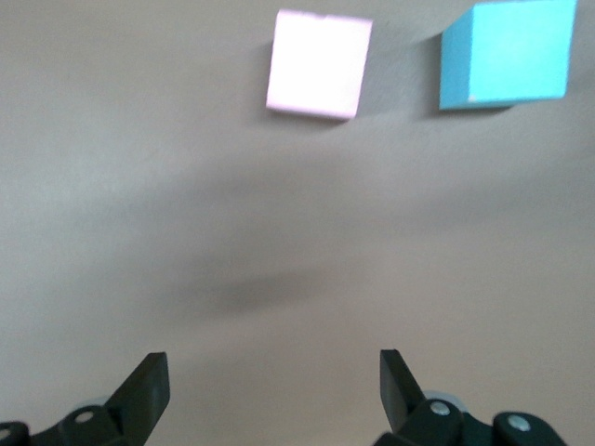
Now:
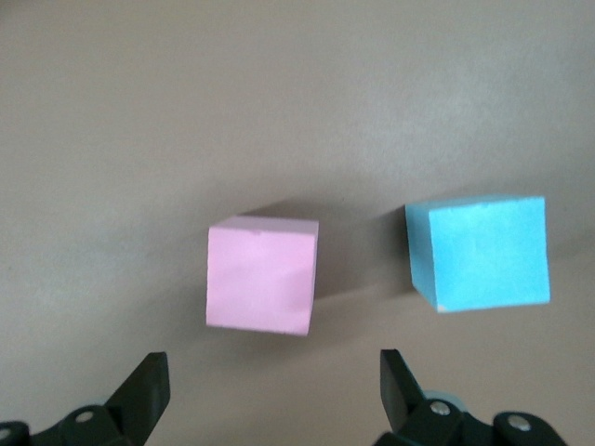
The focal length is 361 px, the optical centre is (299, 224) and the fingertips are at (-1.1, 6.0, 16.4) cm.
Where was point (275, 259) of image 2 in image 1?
[335, 43]
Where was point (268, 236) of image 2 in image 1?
[331, 20]
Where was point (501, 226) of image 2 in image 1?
[534, 23]
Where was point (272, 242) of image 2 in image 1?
[334, 26]
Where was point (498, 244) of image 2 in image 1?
[529, 40]
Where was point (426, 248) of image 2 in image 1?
[463, 47]
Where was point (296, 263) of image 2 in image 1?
[352, 47]
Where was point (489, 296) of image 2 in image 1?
[514, 89]
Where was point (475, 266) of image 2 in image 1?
[506, 59]
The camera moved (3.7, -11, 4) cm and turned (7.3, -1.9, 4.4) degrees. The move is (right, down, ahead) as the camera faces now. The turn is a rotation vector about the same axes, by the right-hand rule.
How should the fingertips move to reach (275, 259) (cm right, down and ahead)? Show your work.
Same point in image 1: (335, 43)
Lens distortion: small
Corrected for the turn = (335, 43) rotated by (-7.3, 1.9, -4.4) degrees = (333, 94)
Parallax in y = 94 - 259 = -165 px
Pixels from centre = 94 - 224 = -130 px
Depth = (focal length · move down - pixels from centre · move ahead) / parallax = (361 · (-11) - (-130) · 4) / (-165) = (-3971 - (-520)) / (-165) = -3451 / (-165) = 20.9 cm
Right of the camera = (x - centre x) · depth / focal length = (275 - 299) · 20.9 / 361 = -1.4 cm
Down from the camera = (y - centre y) · depth / focal length = (259 - 224) · 20.9 / 361 = 2.0 cm
From the fingertips = (right, down, depth) - fingertips = (-1.4, 2.0, 20.9) - (-1.1, 6.0, 16.4) = (-0.3, -4.0, 4.5) cm
Between the fingers? no
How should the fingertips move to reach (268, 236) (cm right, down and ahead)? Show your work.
Same point in image 1: (331, 20)
Lens distortion: small
Corrected for the turn = (331, 20) rotated by (-7.3, 1.9, -4.4) degrees = (328, 74)
Parallax in y = 74 - 236 = -162 px
Pixels from centre = 74 - 224 = -150 px
Depth = (focal length · move down - pixels from centre · move ahead) / parallax = (361 · (-11) - (-150) · 4) / (-162) = (-3971 - (-600)) / (-162) = -3371 / (-162) = 20.8 cm
Right of the camera = (x - centre x) · depth / focal length = (268 - 299) · 20.8 / 361 = -1.8 cm
Down from the camera = (y - centre y) · depth / focal length = (236 - 224) · 20.8 / 361 = 0.7 cm
From the fingertips = (right, down, depth) - fingertips = (-1.8, 0.7, 20.8) - (-1.1, 6.0, 16.4) = (-0.7, -5.3, 4.4) cm
Between the fingers? no
